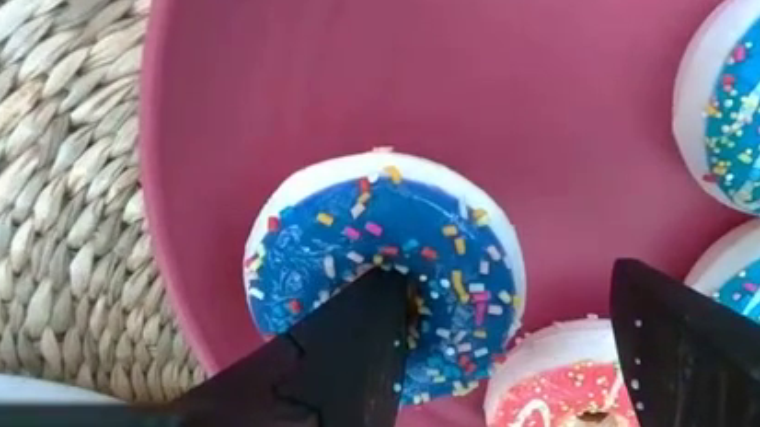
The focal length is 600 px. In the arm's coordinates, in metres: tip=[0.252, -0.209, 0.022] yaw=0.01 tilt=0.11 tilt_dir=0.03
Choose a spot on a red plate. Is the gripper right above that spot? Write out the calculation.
Red plate: pixel (444, 15)
Where the gripper would land: (505, 301)
Gap right in the image ~ -0.010 m
Gap up in the image ~ 0.049 m
Image right, in the arm's axes = (cos(yaw), sin(yaw)) = (cos(0.01), sin(0.01)) = (1.000, 0.010)
Image up, in the arm's axes = (-sin(yaw), cos(yaw)) = (-0.010, 1.000)
Move = gap right * image right + gap up * image up = -0.010 * (1.000, 0.010) + 0.049 * (-0.010, 1.000) = (-0.010, 0.049) m
Target = tip + move = (0.252, -0.209) + (-0.010, 0.049) = (0.242, -0.160) m
Distance to move = sqrt((-0.010)**2 + 0.049**2) = 0.050 m
Lined up (within 0.02 m)? 0.050 >= 0.02, so no
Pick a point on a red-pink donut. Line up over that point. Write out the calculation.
Red-pink donut: pixel (558, 411)
Where the gripper would land: (505, 301)
Gap right in the image ~ 0.013 m
Gap up in the image ~ -0.031 m
Image right, in the arm's axes = (cos(yaw), sin(yaw)) = (cos(0.01), sin(0.01)) = (1.000, 0.010)
Image up, in the arm's axes = (-sin(yaw), cos(yaw)) = (-0.010, 1.000)
Move = gap right * image right + gap up * image up = 0.013 * (1.000, 0.010) + (-0.031) * (-0.010, 1.000) = (0.013, -0.031) m
Target = tip + move = (0.252, -0.209) + (0.013, -0.031) = (0.265, -0.240) m
Distance to move = sqrt(0.013**2 + (-0.031)**2) = 0.034 m
Lined up before moving (within 0.02 m)? 0.034 >= 0.02, so no
